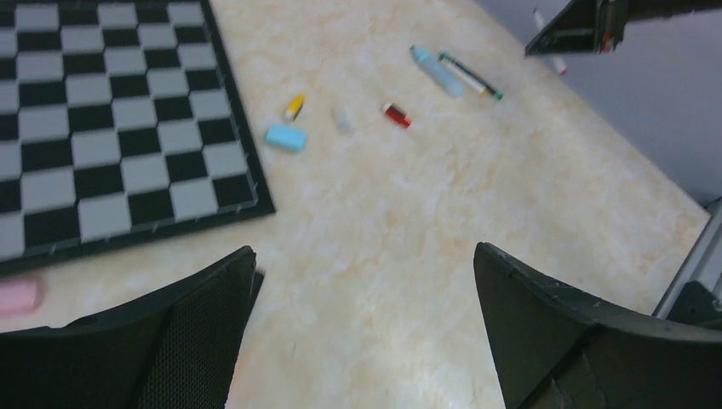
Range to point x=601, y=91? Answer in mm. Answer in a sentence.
I'd say 615 mm.

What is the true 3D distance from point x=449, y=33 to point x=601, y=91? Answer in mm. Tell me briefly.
roughly 276 mm

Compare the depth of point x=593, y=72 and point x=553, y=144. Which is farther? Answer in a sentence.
The more distant is point x=593, y=72.

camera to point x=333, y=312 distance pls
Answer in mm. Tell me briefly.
Looks like 342 mm.

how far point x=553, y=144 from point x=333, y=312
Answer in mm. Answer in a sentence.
I'd say 402 mm.

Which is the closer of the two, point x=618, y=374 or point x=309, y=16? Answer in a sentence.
Point x=618, y=374 is nearer.

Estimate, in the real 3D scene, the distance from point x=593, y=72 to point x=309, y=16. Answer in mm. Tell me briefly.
Looks like 473 mm.

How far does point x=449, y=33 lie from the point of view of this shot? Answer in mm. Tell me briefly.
Depth: 592 mm.

